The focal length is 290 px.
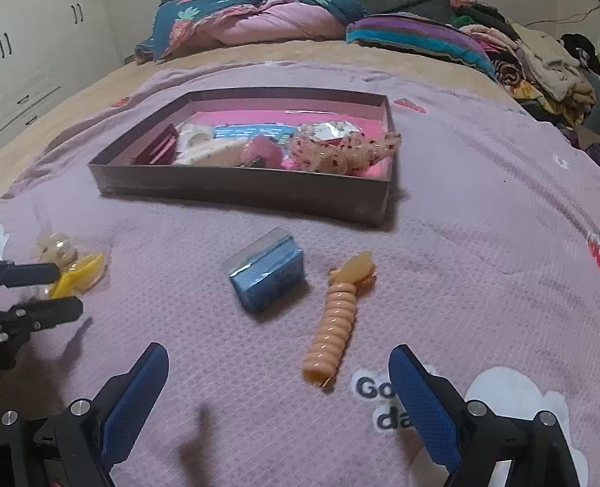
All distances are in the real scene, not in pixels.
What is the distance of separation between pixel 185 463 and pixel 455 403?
0.415 ft

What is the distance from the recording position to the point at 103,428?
5.3cm

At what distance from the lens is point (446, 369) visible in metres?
0.133

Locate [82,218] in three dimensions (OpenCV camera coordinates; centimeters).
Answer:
(-22.6, -3.2, 24.0)

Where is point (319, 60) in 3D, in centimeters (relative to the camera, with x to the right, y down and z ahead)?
(6.1, -49.7, 66.6)

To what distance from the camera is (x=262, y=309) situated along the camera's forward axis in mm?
169

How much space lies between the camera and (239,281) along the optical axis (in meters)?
0.152

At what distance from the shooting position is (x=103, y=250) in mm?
206

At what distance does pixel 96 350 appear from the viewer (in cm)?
14.4

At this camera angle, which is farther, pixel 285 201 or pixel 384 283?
pixel 285 201

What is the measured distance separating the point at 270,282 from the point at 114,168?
206 mm

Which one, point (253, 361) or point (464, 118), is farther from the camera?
point (464, 118)

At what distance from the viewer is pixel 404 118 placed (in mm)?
351

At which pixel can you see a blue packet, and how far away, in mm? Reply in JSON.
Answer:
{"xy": [267, 271], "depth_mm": 156}

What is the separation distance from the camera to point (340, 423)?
12.0cm

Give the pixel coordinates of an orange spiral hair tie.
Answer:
(335, 323)

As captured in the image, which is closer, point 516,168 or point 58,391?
point 58,391

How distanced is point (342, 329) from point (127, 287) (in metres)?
0.151

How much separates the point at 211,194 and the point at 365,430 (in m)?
0.204
